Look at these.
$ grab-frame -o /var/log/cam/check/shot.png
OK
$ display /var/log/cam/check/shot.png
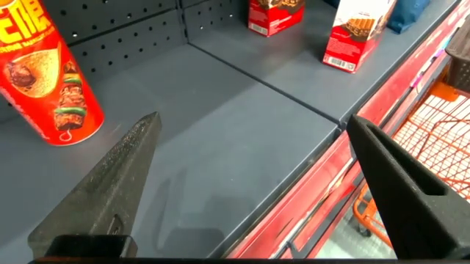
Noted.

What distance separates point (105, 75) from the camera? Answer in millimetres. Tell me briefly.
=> Maybe 358 millimetres.
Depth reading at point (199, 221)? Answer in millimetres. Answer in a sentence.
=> It's about 209 millimetres away.
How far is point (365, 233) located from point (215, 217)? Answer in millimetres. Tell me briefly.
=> Around 1016 millimetres, point to point.
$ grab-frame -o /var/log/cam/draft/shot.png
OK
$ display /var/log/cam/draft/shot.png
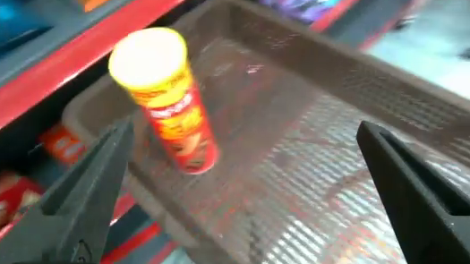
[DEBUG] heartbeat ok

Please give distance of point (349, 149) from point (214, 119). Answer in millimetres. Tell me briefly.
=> Straight line: 213 millimetres.
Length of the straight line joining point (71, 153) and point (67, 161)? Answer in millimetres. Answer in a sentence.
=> I'd say 22 millimetres.
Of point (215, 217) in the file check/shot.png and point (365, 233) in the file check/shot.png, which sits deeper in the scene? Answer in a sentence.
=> Point (365, 233) in the file check/shot.png is deeper.
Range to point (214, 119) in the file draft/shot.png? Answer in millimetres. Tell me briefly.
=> Somewhere near 481 millimetres.
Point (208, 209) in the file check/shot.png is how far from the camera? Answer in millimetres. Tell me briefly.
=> About 217 millimetres from the camera.
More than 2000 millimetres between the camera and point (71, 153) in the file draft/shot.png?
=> No
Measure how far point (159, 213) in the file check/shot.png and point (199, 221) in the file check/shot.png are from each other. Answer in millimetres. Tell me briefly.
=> Roughly 38 millimetres in a straight line.
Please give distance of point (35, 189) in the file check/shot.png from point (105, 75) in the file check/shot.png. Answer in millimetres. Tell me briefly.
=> 190 millimetres or so.
